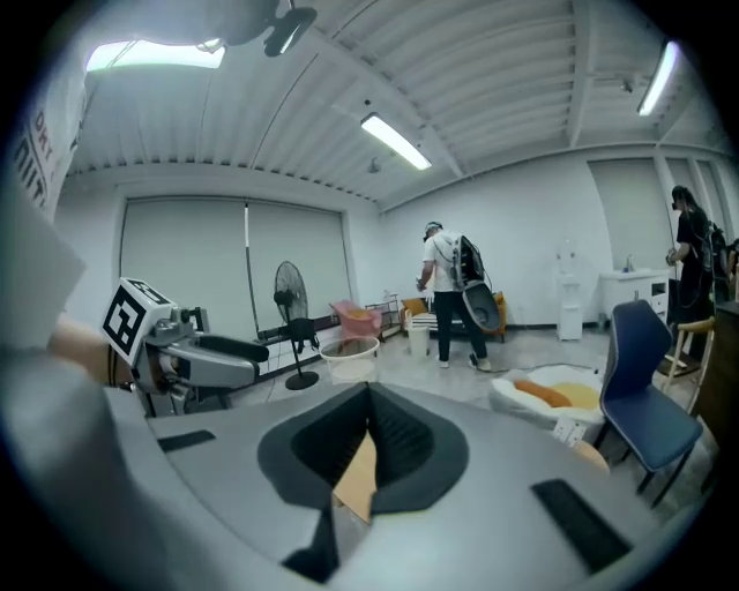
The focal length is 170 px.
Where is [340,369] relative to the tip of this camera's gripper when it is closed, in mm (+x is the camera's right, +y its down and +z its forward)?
(-287, 600, 1351)

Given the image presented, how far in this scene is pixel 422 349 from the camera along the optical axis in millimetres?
2170

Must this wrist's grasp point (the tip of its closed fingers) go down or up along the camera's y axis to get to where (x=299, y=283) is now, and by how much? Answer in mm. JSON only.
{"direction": "up", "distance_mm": 209}

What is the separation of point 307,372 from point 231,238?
6.757ft

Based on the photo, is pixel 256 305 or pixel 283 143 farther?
pixel 256 305

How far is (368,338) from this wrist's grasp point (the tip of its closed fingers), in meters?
1.81

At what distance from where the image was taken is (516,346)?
180.9 centimetres

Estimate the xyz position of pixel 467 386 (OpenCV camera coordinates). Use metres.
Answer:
(0.856, 0.822, 1.375)

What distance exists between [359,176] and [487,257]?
2518mm

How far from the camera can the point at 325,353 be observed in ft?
5.28

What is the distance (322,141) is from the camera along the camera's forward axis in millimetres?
1668

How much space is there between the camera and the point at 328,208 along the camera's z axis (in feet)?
9.47

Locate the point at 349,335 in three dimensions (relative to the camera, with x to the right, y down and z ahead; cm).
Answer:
(-35.6, 58.1, 253.1)

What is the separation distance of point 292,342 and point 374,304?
6.073 feet

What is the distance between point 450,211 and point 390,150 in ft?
4.88

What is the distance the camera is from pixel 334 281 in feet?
10.01

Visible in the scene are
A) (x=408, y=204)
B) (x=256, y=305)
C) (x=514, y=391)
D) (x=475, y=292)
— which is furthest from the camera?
(x=408, y=204)

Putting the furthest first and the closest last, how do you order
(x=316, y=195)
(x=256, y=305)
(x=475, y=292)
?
(x=316, y=195) → (x=256, y=305) → (x=475, y=292)

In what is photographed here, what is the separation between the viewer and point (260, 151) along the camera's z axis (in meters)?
1.54

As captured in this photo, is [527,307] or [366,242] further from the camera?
[366,242]

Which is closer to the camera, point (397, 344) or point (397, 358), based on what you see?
point (397, 358)

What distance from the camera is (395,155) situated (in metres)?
2.10

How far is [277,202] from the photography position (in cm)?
231.3

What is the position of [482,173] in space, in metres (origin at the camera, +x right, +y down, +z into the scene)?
(1.848, -2.087, 2.307)

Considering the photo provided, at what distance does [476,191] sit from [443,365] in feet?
9.26

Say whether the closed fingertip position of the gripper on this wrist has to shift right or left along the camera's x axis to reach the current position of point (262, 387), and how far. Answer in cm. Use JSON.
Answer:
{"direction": "left", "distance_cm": 133.2}

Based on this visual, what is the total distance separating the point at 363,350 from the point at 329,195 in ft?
8.64
